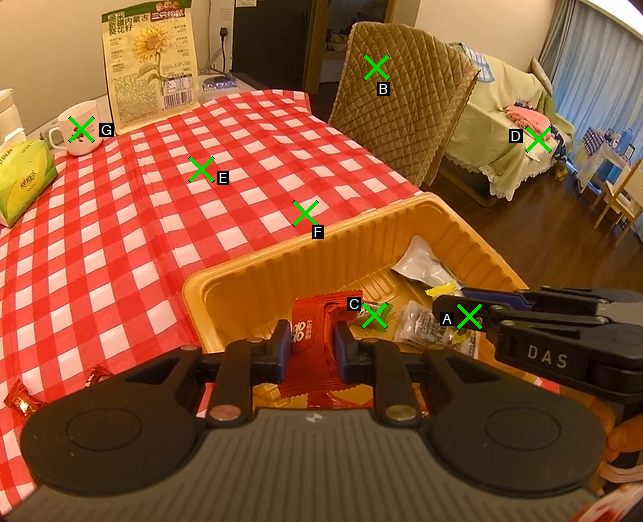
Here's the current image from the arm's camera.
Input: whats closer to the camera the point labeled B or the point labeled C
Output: point labeled C
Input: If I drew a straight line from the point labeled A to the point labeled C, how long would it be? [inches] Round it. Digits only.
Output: 5
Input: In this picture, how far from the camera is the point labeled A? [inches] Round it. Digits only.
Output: 6
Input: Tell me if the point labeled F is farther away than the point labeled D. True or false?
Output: false
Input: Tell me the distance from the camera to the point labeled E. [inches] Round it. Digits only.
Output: 16
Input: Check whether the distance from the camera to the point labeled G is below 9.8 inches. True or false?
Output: false
